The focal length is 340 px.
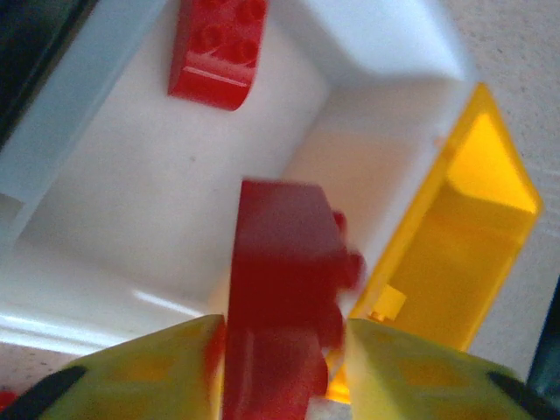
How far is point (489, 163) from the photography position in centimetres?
18.4

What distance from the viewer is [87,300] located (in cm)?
12.8

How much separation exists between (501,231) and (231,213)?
16.8cm

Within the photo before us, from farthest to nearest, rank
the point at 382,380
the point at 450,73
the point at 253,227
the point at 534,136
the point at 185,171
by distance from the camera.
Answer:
the point at 534,136, the point at 185,171, the point at 450,73, the point at 253,227, the point at 382,380

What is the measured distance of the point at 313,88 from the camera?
186 millimetres

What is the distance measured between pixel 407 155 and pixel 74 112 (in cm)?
11.8

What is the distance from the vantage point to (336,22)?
14.1 centimetres

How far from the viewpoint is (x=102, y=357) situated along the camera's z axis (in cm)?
6.7

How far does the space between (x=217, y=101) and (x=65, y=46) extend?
0.277 feet

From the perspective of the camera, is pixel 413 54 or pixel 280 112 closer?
pixel 413 54

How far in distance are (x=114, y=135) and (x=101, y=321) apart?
7.4 centimetres

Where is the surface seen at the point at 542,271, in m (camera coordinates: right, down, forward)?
(0.355, 0.084, 0.454)

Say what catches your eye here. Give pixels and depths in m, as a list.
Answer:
- white bin (132, 175): 0.149 m

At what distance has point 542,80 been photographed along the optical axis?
0.32 meters

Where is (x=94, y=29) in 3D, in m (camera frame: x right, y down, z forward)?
(-0.038, -0.037, 0.069)

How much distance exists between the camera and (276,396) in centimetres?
8.5

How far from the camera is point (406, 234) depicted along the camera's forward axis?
0.14 metres

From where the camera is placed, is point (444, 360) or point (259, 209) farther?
point (259, 209)
